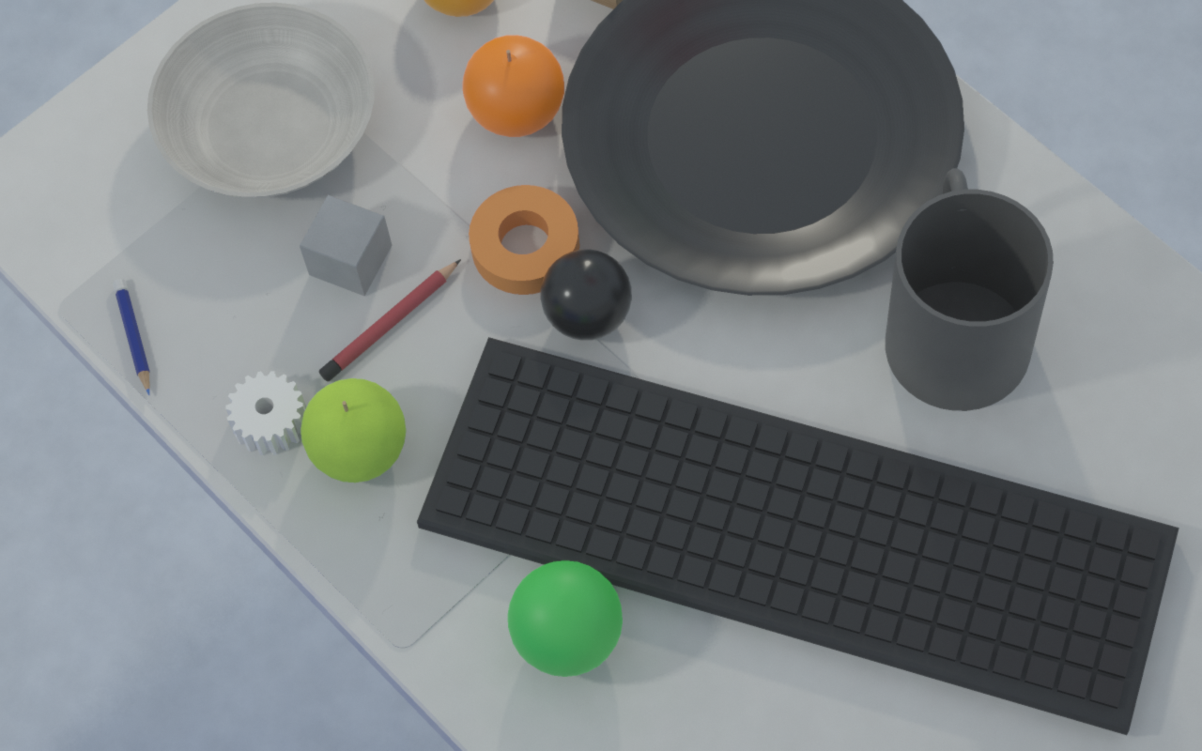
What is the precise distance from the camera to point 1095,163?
256.9 centimetres

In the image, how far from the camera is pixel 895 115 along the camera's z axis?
1565 millimetres

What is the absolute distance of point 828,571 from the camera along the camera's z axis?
4.659 feet

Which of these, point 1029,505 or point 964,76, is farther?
point 964,76

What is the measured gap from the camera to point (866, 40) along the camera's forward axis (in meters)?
1.588

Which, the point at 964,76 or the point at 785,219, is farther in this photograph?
the point at 964,76

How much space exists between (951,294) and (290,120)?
446mm

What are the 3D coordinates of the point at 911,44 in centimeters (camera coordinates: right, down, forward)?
(20.2, -21.6, 157.6)

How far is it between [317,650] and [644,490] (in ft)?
3.264

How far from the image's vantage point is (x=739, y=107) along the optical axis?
1579 mm

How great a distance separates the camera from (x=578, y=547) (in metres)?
1.434

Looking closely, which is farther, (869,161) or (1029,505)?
(869,161)

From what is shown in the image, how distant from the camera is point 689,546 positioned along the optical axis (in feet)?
4.695

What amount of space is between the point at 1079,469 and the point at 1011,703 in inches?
6.11

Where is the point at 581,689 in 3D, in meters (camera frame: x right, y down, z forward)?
(-0.011, 0.184, 1.415)

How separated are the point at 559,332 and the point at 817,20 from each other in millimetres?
281

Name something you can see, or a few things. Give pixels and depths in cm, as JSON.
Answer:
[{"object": "mug", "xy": [971, 281], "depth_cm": 151.1}]

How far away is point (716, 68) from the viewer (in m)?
1.593
